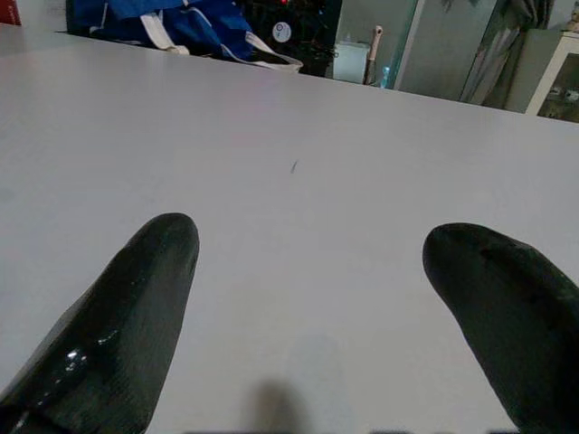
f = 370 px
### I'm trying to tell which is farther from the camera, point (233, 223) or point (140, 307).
Point (233, 223)

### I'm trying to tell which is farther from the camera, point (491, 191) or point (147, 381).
Point (491, 191)

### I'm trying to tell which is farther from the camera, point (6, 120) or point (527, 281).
Point (6, 120)

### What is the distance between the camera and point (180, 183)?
Approximately 257mm

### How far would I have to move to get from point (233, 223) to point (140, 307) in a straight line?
Approximately 158mm

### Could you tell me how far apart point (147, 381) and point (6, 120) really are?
Approximately 336mm

